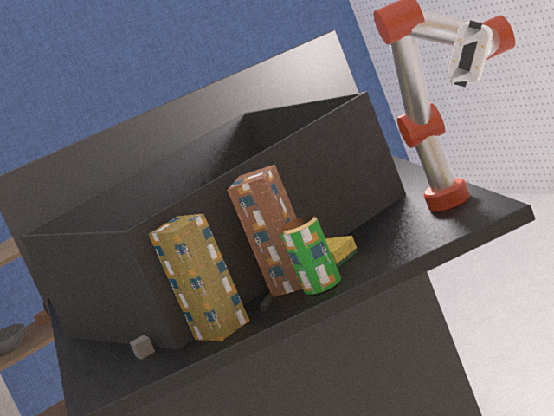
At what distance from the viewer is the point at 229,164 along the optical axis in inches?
97.65

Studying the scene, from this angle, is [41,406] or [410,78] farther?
[41,406]

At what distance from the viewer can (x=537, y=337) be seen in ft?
11.903

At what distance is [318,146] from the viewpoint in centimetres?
212.2

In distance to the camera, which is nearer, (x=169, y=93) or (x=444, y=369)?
(x=444, y=369)

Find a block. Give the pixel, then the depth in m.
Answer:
[142,347], 1.944 m

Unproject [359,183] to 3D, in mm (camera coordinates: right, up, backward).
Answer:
(158, 47, -2182)

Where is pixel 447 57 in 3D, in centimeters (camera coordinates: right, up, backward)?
(74.3, 65.6, -499.3)

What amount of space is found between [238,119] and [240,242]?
0.555 m

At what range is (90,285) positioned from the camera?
2.055 metres

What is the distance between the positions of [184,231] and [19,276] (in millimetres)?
2880

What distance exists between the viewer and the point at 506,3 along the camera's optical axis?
454.9cm

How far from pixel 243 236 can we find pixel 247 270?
6.1 cm

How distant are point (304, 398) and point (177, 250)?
1031 millimetres

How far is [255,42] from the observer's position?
5.113 metres

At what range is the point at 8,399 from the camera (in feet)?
8.347

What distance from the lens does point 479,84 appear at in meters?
4.901

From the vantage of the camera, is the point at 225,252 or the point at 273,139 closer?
the point at 225,252
